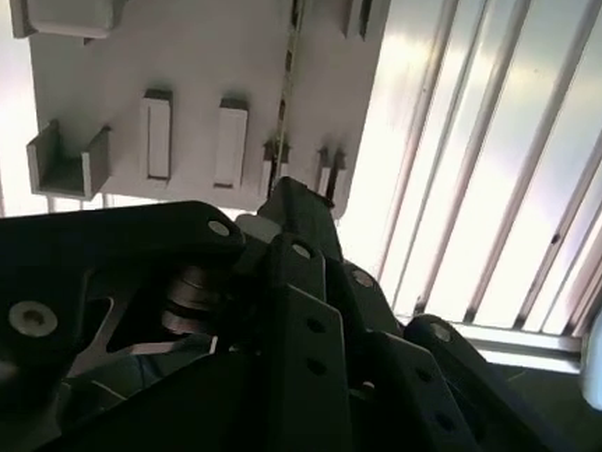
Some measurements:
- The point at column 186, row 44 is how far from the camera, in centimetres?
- 32.2 cm.
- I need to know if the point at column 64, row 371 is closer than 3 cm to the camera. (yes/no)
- No.
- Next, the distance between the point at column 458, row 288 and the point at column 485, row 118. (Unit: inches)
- 5.2 in.
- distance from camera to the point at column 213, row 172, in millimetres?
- 362 mm.
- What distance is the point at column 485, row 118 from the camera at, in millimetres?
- 357 mm.
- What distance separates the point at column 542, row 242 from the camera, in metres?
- 0.404 m.
